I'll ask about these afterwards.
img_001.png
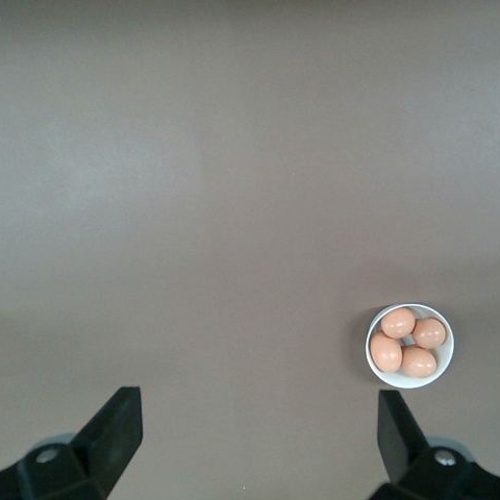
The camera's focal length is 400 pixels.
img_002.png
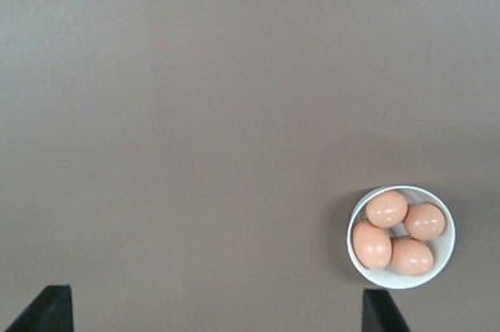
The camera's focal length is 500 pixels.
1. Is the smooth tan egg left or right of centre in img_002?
right
